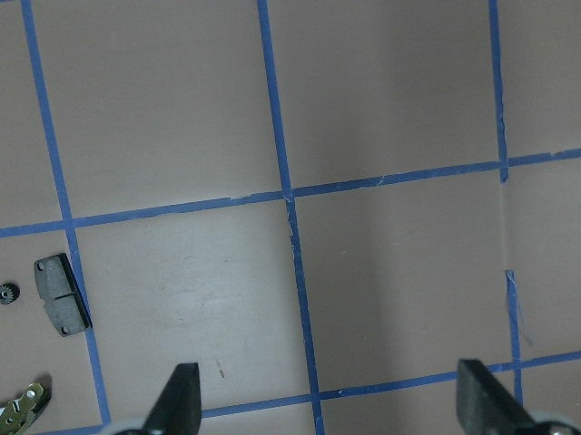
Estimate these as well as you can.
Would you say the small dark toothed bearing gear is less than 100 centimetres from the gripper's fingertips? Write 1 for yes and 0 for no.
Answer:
1
